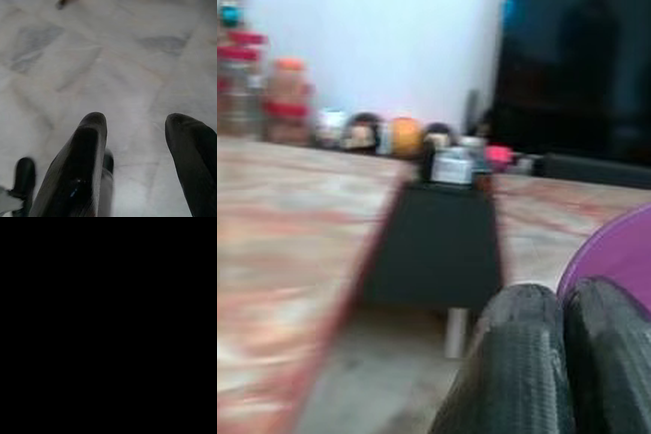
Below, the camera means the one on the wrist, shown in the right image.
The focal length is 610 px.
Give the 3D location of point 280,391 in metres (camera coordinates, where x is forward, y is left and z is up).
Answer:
(0.396, 0.097, -0.112)

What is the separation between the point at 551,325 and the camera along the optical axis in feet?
0.25

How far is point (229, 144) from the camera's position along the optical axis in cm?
106.6

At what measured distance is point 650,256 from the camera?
12.7cm

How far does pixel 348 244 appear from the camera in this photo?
2.174 feet

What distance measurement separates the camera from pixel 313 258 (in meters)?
0.61

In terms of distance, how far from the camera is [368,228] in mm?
733

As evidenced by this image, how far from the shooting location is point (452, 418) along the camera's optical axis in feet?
0.21

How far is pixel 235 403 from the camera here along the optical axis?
1.246 ft

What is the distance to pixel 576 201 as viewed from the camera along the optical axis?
0.94 m
